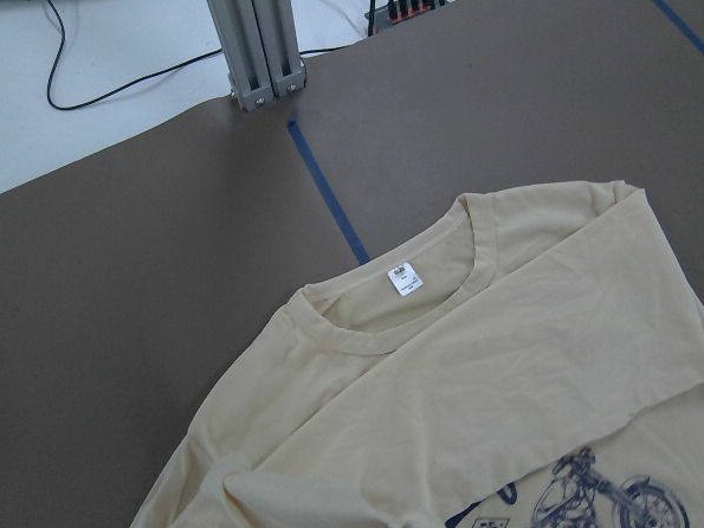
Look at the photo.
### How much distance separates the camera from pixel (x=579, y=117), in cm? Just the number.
51.4

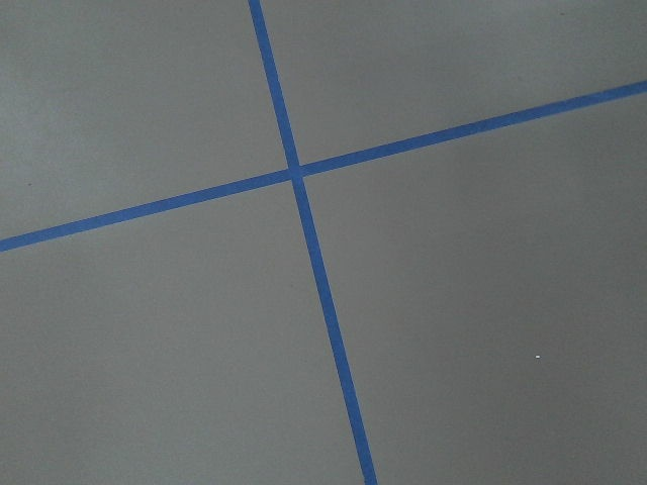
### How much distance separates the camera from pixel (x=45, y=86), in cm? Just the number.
41.8

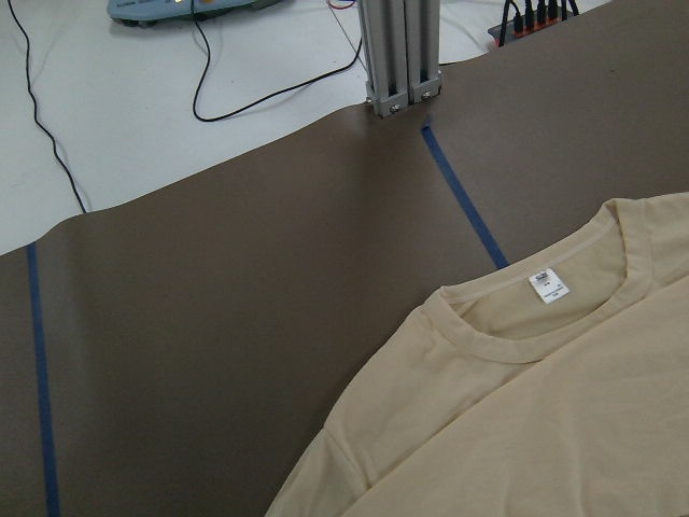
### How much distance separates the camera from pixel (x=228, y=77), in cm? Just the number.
69.6

